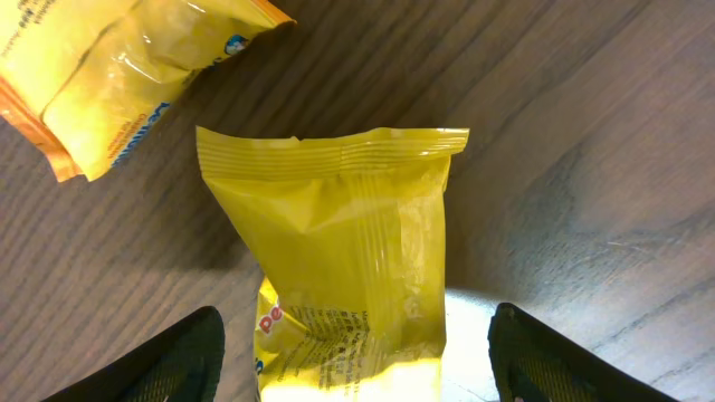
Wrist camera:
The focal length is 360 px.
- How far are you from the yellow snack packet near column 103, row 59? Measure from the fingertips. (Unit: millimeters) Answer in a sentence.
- It's 89 mm.
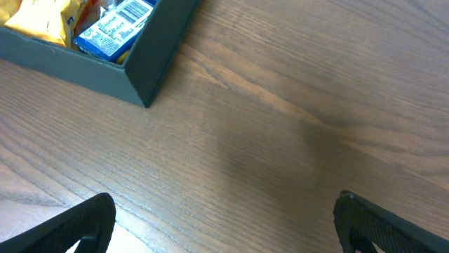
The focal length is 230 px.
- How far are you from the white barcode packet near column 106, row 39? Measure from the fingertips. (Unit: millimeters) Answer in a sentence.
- It's 177 mm.
